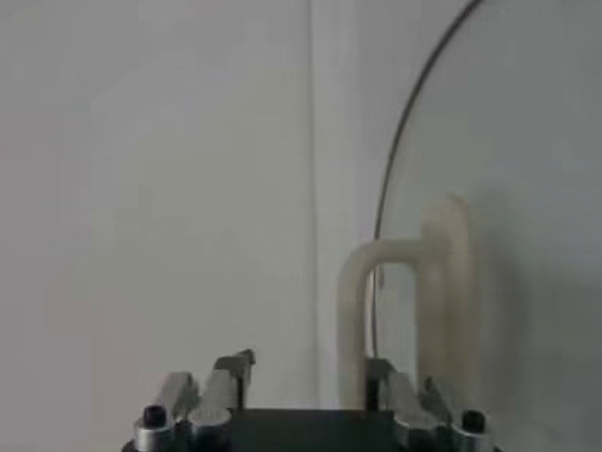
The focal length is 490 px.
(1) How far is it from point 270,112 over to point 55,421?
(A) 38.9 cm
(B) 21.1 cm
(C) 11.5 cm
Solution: (A)
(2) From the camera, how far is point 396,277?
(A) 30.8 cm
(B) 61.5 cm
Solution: (A)
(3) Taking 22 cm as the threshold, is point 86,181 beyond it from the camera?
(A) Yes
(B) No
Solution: (A)
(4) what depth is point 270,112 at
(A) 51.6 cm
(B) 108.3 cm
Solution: (A)
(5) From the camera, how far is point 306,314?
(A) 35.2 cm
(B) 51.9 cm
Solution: (B)
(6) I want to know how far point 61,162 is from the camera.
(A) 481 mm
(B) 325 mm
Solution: (A)
